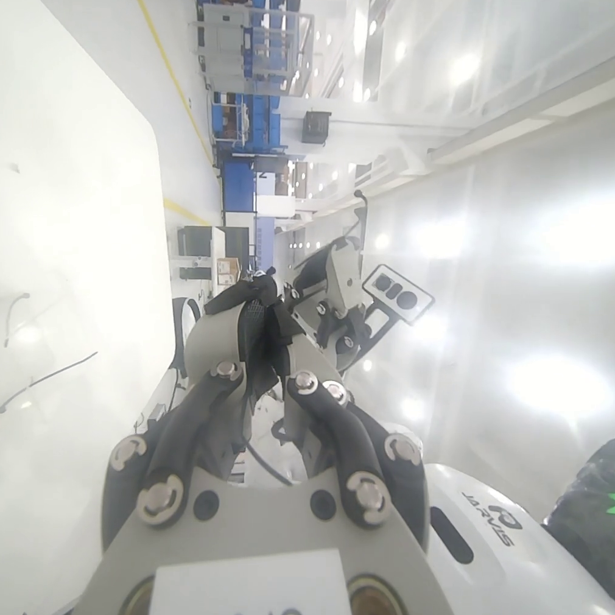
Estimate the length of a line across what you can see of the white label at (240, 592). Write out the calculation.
True span: about 3.5 cm
Opposite edges: (153, 592), (346, 592)
Span in the image = 346 - 153 = 193 px
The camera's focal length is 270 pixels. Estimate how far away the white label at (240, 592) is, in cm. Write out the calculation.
Depth = focal length * true span / span in the image = 270 * 3.5 / 193 = 4.9 cm
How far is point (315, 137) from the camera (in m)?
5.18
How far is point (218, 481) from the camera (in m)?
0.07
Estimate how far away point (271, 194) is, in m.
6.20
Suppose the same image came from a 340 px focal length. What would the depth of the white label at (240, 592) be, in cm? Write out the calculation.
Depth = focal length * true span / span in the image = 340 * 3.5 / 193 = 6.2 cm
